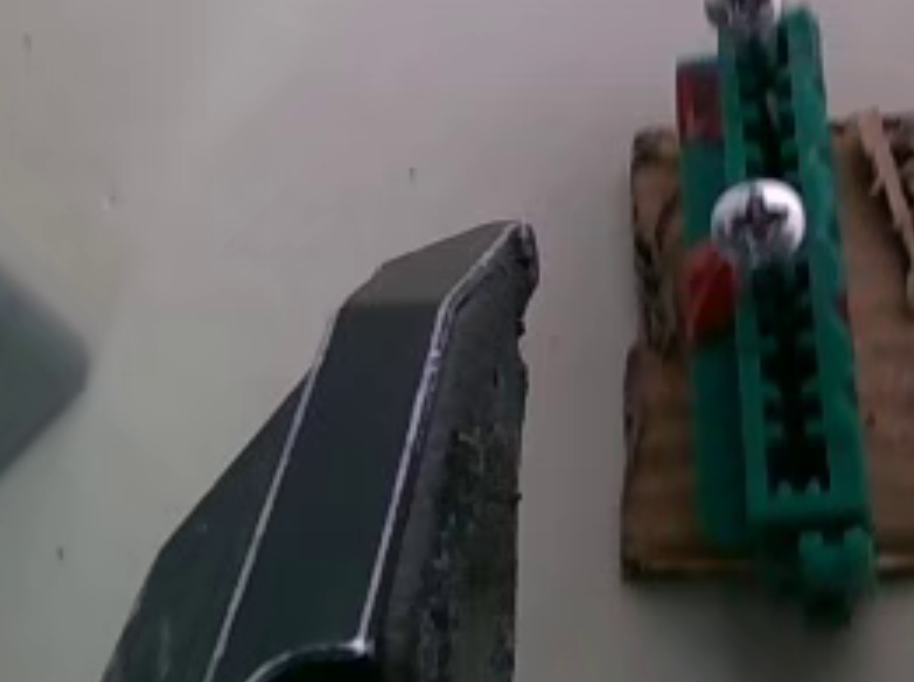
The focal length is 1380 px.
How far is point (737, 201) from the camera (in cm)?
11.3
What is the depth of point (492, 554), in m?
0.08
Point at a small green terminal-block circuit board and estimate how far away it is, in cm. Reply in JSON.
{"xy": [782, 494], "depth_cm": 10.3}
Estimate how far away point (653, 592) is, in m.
0.11
